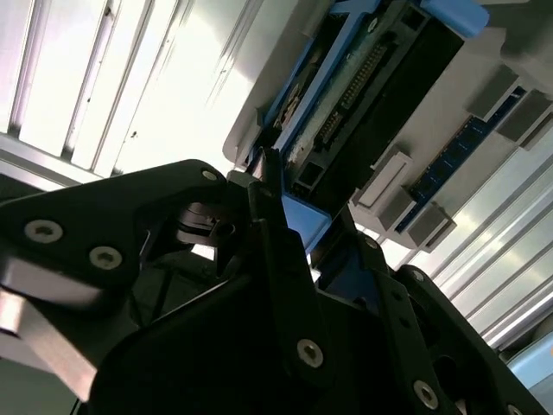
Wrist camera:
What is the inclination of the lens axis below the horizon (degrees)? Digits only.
60
